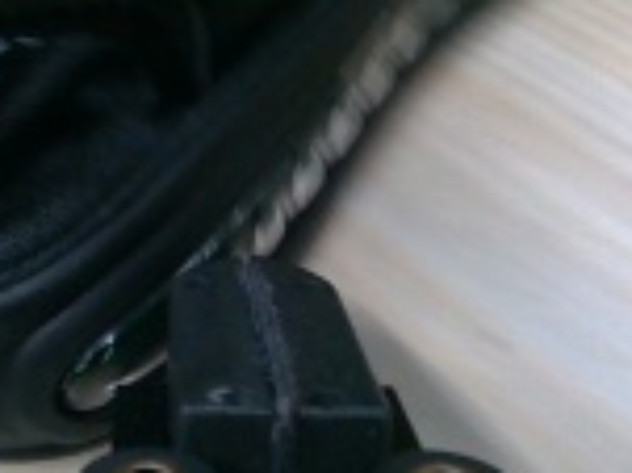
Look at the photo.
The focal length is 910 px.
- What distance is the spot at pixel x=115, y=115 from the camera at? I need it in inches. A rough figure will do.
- approximately 5 inches
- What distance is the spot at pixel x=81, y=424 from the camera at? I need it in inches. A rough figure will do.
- approximately 4 inches
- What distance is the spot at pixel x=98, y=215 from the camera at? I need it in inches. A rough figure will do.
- approximately 4 inches
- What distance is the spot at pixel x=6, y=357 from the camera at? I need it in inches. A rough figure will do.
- approximately 4 inches
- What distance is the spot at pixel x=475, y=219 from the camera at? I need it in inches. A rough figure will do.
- approximately 5 inches
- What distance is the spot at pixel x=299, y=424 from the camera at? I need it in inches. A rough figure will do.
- approximately 3 inches
